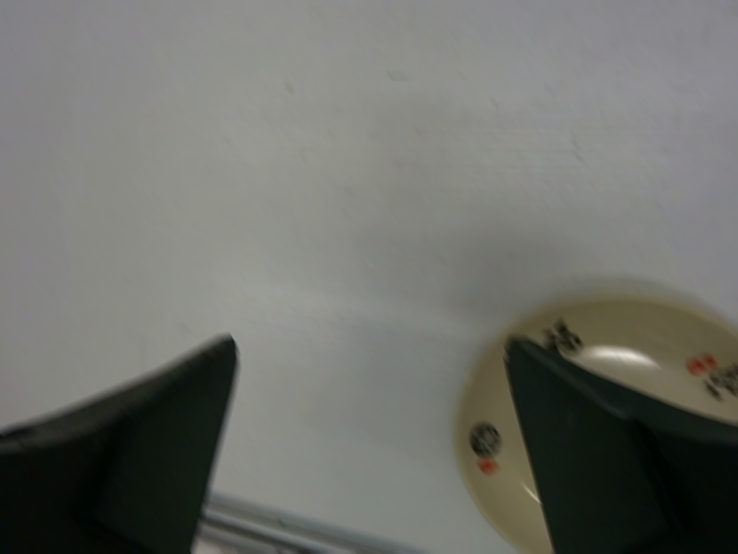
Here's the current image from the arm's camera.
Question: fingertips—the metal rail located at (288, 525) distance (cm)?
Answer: 21.0 cm

